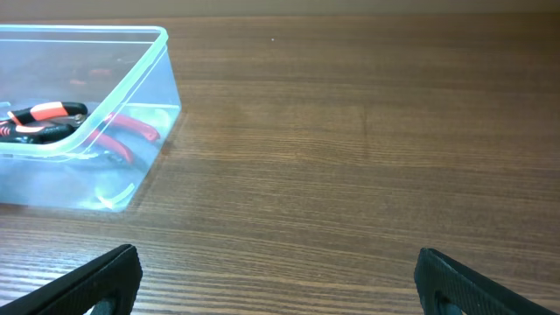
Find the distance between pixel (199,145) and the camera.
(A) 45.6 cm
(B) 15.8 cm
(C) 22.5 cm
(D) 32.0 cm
(D) 32.0 cm

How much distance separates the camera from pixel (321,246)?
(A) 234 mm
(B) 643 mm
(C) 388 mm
(A) 234 mm

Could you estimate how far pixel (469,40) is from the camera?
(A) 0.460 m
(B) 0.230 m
(A) 0.460 m

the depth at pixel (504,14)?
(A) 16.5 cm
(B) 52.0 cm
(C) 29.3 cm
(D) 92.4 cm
(B) 52.0 cm

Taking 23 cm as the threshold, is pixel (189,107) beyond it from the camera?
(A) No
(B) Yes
(B) Yes

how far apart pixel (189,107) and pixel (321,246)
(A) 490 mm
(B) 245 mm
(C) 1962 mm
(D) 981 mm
(B) 245 mm

